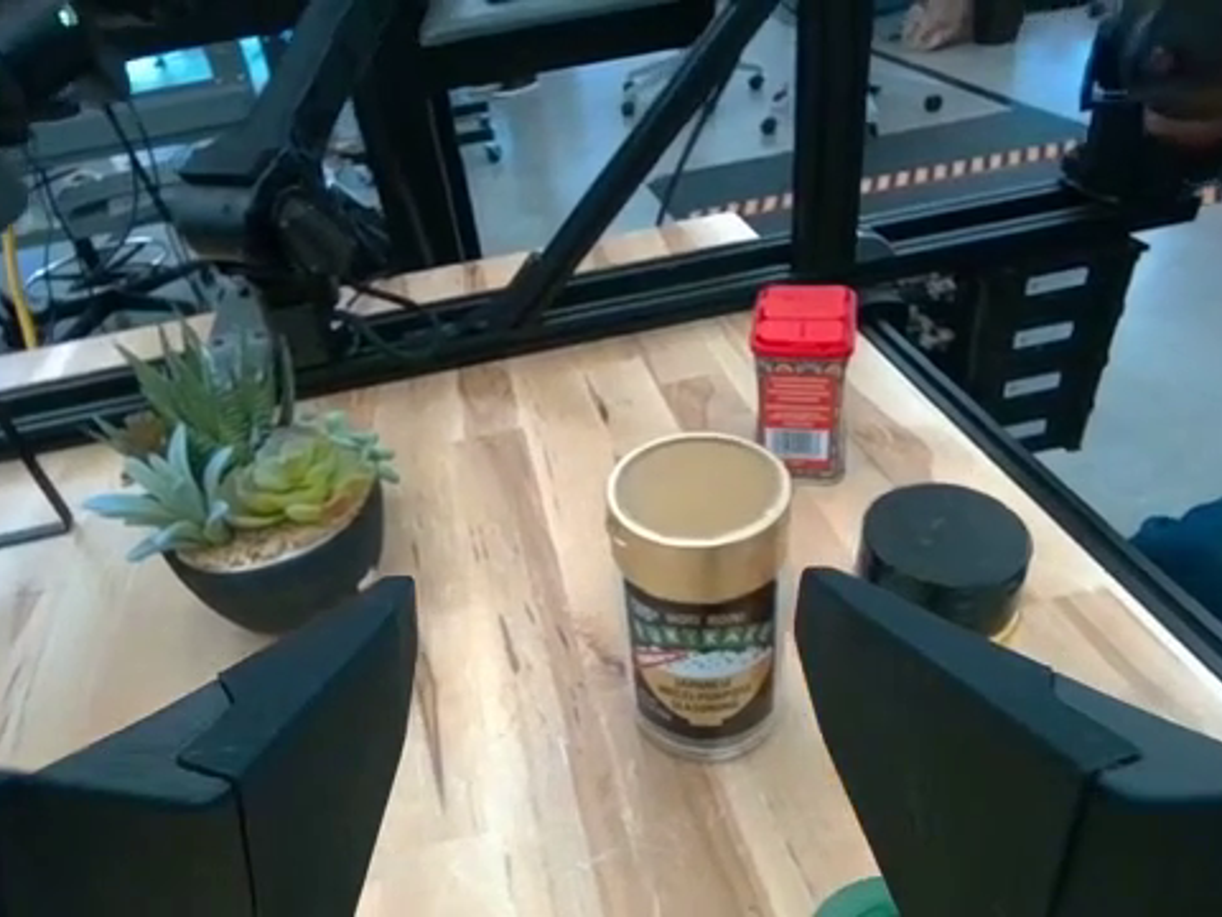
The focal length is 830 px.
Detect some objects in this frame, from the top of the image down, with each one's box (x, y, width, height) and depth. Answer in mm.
1. red spice container: [751, 285, 107, 196]; 386 mm
2. potted succulent plant: [87, 323, 310, 311]; 346 mm
3. gold-lidded glass jar: [606, 433, 186, 329]; 286 mm
4. black round lid jar: [858, 484, 176, 153]; 226 mm

